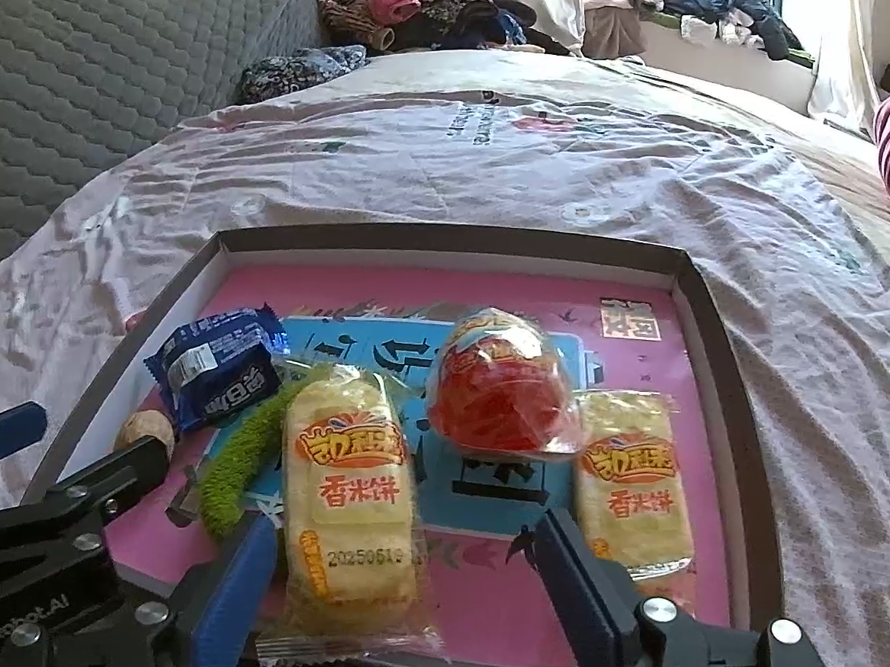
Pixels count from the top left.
need width of the red plastic-wrapped egg at 498,389
No need to be exact. Write numbers in words.
=> five centimetres
Between the red plastic-wrapped egg at 498,389 and the shallow grey-rimmed tray at 715,351, which is nearer the lens?
=> the red plastic-wrapped egg
What's the depth of the yellow rice-cracker pack at 349,495 in this frame? No need to be exact. Write numbers in words.
=> thirteen centimetres
